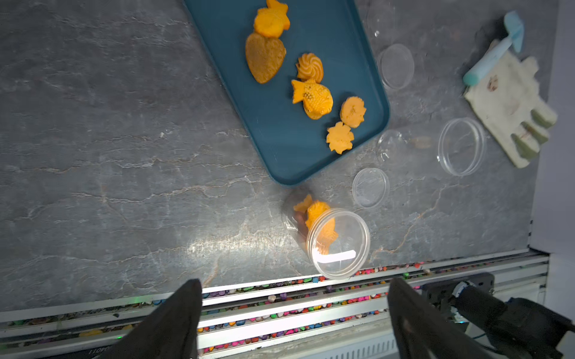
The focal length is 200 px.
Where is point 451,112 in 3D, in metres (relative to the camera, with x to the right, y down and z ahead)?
(0.301, -0.112, 0.375)

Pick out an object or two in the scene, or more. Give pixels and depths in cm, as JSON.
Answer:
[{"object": "jar", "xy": [320, 223], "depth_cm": 19.0}]

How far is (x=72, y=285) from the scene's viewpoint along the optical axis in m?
0.232

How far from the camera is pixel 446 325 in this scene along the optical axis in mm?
66

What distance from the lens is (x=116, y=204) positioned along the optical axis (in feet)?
0.779

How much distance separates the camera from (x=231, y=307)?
292 millimetres

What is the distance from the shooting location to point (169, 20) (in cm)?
23.7

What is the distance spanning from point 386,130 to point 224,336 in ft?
1.266

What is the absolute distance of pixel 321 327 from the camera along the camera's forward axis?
1.095 ft

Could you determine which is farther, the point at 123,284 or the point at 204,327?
the point at 204,327

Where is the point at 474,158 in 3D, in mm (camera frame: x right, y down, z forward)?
(367, -35, 400)

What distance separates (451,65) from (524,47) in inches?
8.34

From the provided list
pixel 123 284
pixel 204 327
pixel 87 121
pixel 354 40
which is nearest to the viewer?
pixel 87 121

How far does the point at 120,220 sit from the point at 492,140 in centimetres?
65.3

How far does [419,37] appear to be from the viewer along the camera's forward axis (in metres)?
0.340

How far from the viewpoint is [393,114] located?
1.107ft

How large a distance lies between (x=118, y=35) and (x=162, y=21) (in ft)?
0.162

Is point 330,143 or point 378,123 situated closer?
point 330,143
